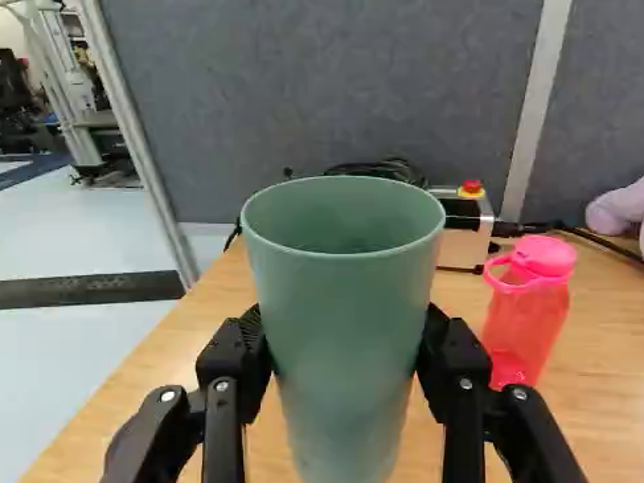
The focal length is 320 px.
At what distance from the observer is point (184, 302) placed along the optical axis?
519 millimetres

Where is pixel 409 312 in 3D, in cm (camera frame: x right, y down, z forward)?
(3.3, 2.7, 11.4)

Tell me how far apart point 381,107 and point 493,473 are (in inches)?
23.09

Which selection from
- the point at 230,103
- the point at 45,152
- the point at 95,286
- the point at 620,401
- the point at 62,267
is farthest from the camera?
the point at 45,152

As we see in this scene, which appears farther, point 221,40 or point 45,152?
point 45,152

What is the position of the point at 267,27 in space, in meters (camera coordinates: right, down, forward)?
(-0.099, -0.397, 0.595)

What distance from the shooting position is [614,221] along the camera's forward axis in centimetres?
53.5

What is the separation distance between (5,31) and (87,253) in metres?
5.562

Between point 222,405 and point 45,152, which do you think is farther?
point 45,152

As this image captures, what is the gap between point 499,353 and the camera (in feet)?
1.013

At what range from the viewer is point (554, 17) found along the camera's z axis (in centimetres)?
47.0

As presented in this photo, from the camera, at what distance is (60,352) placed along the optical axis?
139.6cm

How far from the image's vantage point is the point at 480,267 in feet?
1.640

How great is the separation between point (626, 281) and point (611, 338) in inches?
5.71

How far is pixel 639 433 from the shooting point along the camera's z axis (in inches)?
10.70

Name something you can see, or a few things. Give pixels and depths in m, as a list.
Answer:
- grey partition (336, 61): 0.593 m
- green cup (341, 312): 0.106 m
- wooden tabletop (626, 404): 0.296 m
- pink bottle (530, 320): 0.273 m

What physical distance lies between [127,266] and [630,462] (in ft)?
7.171

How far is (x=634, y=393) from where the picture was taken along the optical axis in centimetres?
30.4
